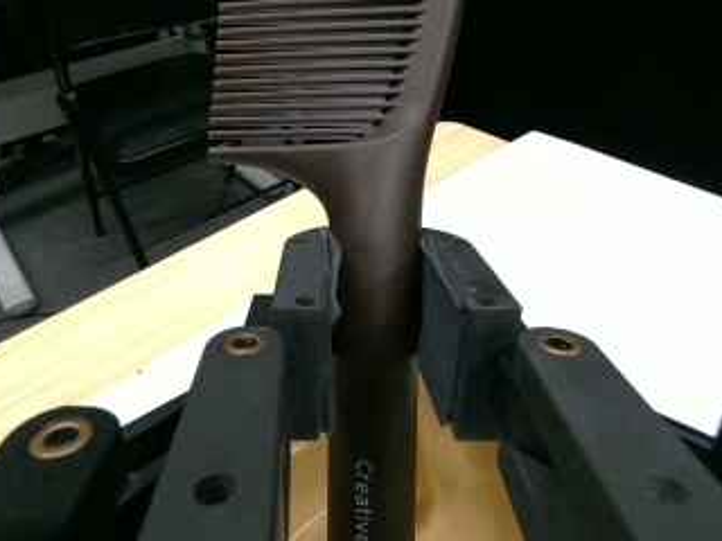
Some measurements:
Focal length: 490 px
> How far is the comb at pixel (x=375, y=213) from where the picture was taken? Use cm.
around 9.8 cm
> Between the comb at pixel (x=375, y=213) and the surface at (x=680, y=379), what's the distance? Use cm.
around 24.0 cm
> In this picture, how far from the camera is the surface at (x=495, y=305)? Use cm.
around 8.0 cm
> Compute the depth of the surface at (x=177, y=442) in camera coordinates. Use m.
around 0.055 m
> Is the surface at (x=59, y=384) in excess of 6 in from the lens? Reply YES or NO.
YES
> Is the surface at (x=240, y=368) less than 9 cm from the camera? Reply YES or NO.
YES
